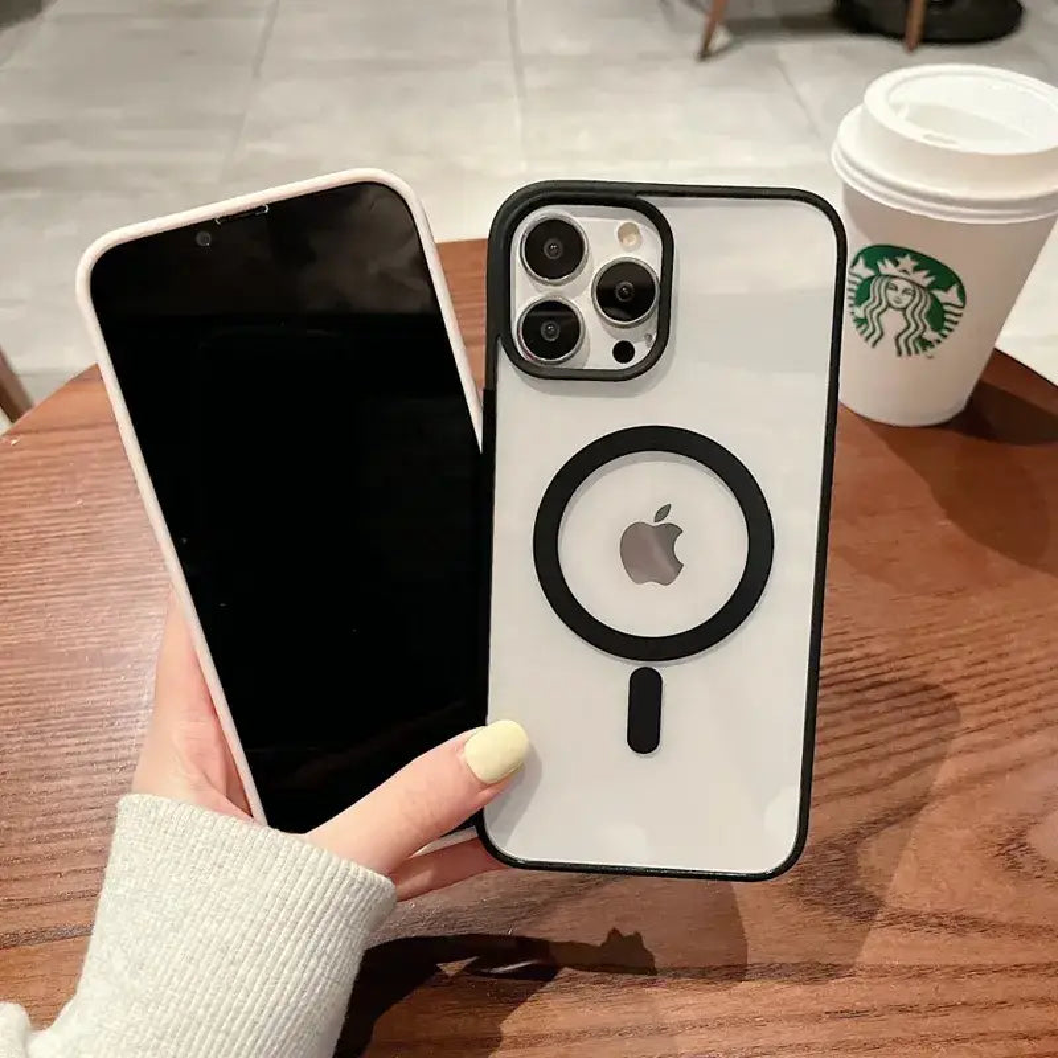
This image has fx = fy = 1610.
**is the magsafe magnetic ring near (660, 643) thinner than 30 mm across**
no

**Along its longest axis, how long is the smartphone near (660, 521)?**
162 mm

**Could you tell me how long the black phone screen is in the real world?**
144 mm

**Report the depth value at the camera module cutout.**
381 mm

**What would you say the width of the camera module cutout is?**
38 mm

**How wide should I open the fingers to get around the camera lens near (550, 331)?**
15 mm

